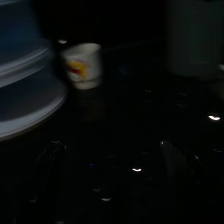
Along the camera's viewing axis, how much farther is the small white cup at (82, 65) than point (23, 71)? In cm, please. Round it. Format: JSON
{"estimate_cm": 10}
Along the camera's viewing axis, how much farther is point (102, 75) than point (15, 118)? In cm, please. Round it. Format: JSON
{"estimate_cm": 10}
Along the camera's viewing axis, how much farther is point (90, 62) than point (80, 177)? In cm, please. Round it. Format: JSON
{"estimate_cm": 16}
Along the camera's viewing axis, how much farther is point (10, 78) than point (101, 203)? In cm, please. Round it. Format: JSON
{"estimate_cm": 8}
